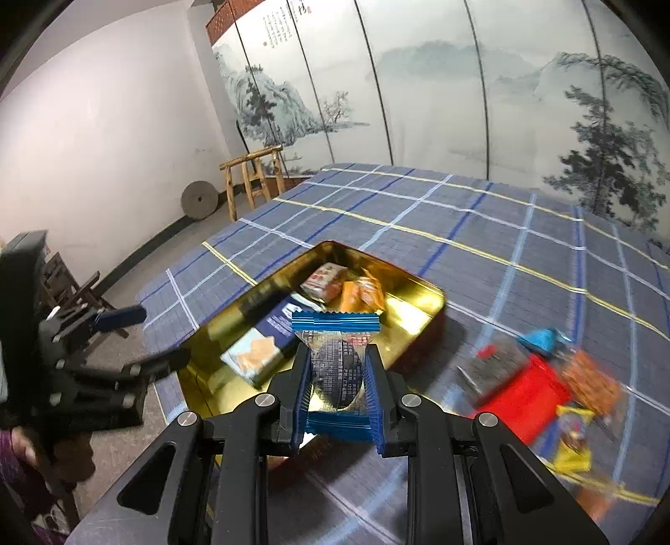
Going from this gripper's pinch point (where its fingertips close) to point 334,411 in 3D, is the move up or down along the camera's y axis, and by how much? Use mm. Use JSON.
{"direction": "down", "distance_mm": 21}

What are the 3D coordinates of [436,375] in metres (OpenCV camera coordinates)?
(0.092, 0.083, 0.211)

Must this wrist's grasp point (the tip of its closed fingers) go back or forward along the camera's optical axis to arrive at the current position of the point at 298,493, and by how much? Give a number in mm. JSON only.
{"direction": "forward", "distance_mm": 27}

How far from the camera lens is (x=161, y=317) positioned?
1.217ft

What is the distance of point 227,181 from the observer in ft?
4.43

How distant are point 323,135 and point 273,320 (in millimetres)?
1530

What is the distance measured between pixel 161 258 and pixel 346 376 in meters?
2.94

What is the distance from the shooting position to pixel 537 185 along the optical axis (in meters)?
0.74

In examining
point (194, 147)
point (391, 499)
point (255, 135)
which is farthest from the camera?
point (194, 147)

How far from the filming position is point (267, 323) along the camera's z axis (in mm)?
281

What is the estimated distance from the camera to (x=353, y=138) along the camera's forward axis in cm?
129.6

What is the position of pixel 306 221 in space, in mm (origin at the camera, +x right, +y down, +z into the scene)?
(-58, -122, 495)

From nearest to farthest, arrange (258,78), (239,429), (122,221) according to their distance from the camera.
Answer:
1. (239,429)
2. (258,78)
3. (122,221)

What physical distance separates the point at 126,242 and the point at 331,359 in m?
3.38

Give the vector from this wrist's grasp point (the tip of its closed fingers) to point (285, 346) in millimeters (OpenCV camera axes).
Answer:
(-53, 28, 127)

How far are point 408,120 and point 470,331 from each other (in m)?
1.12

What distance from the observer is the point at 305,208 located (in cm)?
54.4

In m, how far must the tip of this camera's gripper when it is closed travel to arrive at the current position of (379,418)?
0.06

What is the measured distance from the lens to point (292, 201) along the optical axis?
0.60 meters

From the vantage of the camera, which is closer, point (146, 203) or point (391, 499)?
point (391, 499)

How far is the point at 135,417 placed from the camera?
9.4cm

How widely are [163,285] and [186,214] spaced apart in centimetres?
286.7

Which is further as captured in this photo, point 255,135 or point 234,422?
point 255,135

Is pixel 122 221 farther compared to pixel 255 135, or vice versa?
pixel 122 221

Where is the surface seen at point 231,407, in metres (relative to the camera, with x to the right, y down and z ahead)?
(-0.108, 0.127, 0.229)

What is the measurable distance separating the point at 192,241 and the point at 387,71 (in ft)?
7.76

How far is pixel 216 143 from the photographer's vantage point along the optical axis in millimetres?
2611
